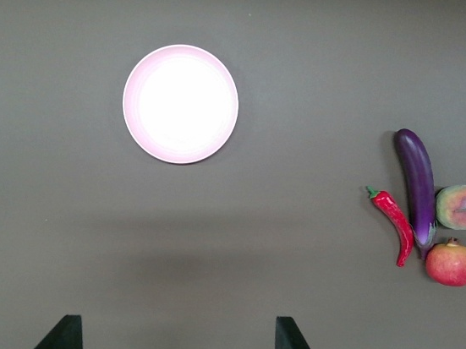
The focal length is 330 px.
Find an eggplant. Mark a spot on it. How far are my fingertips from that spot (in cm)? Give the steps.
Where the fingertips would meet: pixel (179, 323), depth ≈ 16.4 cm
Eggplant: pixel (413, 154), depth ≈ 56.3 cm
Forward = object depth - fingertip depth = 56.3 - 16.4 = 39.9 cm
Right of the fingertips ≈ 37.9 cm
Down from the fingertips ≈ -14.1 cm
Distance = √(forward² + right² + down²) = √(39.9² + 37.9² + (-14.1)²) = 56.8 cm
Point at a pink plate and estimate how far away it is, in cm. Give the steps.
Pixel: (179, 96)
Opposite edges: (139, 62), (222, 146)
Size in pixels = √((222 - 139)² + (146 - 62)²) = 118 px
True size ≈ 19.8 cm
Depth = focal length × true size / size in pixels = 330 × 19.8 / 118 = 55.4 cm
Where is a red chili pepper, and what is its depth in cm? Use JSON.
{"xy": [382, 199], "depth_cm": 59.0}
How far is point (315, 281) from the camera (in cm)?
63.7
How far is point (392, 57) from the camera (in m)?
0.569
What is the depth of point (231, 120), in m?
0.568
